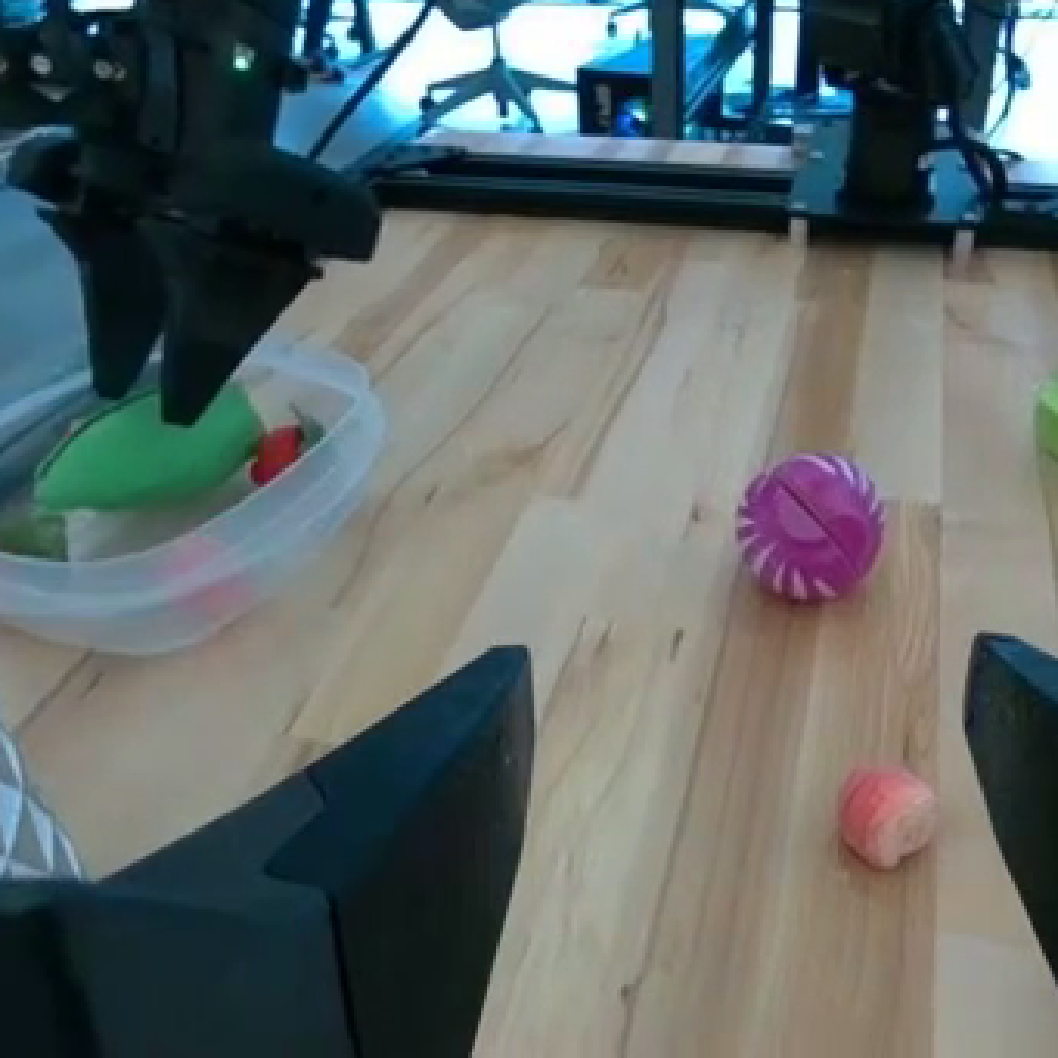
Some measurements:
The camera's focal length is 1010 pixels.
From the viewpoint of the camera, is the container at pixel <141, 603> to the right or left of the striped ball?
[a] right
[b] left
b
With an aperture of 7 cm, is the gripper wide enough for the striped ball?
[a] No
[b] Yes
b
